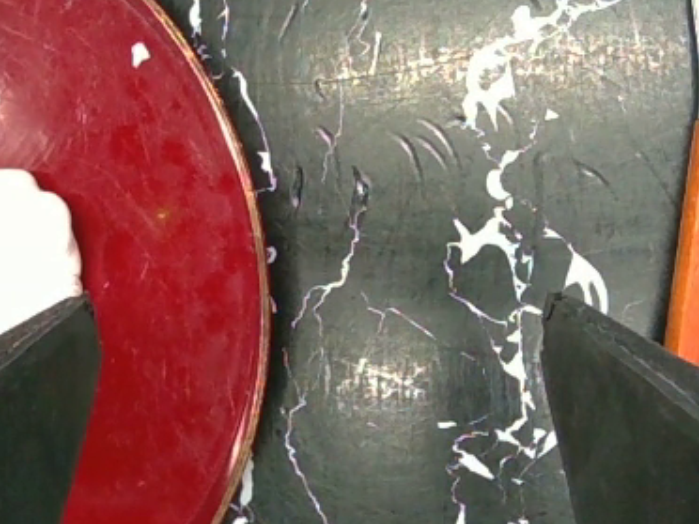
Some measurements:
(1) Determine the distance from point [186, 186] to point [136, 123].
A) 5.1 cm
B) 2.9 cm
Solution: B)
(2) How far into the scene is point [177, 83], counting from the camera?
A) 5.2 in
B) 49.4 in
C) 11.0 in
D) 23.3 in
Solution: C)
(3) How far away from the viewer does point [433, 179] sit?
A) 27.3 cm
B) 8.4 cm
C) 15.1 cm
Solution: A)
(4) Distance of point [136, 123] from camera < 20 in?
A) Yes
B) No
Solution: A)
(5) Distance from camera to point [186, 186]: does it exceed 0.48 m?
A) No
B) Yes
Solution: A)
